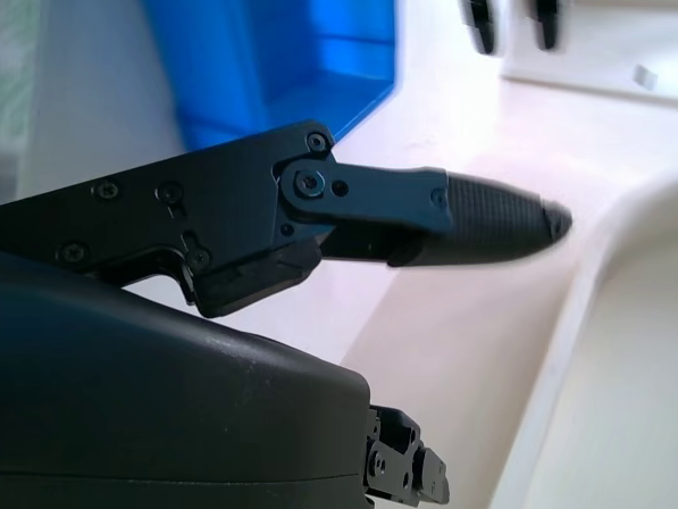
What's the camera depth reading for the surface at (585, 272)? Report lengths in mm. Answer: 623 millimetres
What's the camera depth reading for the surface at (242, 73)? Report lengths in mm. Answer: 215 millimetres
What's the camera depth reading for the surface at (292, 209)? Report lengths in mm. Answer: 83 millimetres
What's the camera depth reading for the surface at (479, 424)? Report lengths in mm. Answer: 634 millimetres
